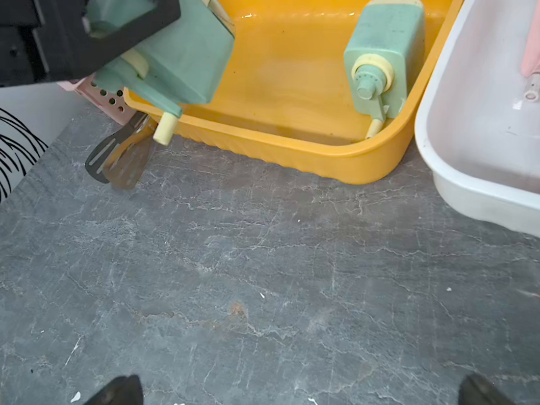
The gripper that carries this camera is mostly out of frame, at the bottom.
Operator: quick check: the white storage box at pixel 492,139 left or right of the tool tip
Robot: right
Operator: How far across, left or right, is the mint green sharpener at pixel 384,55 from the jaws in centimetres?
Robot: 6.7 centimetres to the right
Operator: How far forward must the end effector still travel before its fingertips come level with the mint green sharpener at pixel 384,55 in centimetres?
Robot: 22.2 centimetres
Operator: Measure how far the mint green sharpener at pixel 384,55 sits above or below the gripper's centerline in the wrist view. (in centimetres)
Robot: 7.0 centimetres up
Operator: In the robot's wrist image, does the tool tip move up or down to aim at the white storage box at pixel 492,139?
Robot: up
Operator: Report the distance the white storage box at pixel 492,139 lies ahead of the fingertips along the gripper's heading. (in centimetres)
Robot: 20.9 centimetres
